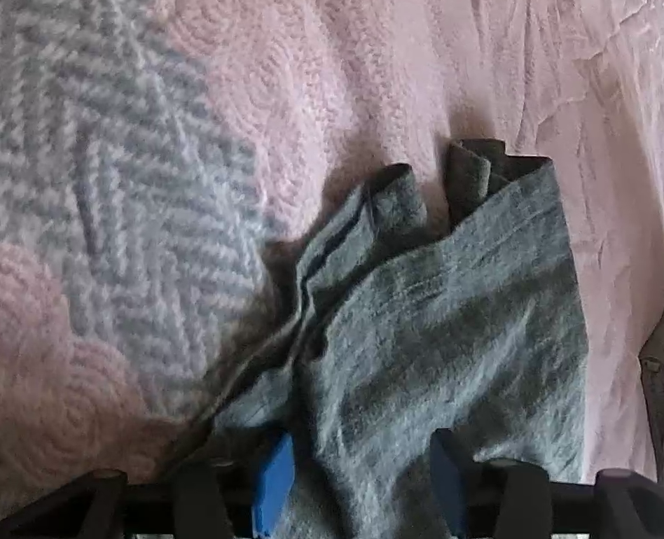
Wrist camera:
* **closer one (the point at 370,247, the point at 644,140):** the point at 370,247
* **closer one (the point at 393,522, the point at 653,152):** the point at 393,522
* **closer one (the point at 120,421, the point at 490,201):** the point at 120,421
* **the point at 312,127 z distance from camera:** 0.140 m
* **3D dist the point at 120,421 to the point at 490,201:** 0.150 m
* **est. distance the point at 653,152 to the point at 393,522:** 0.499 m
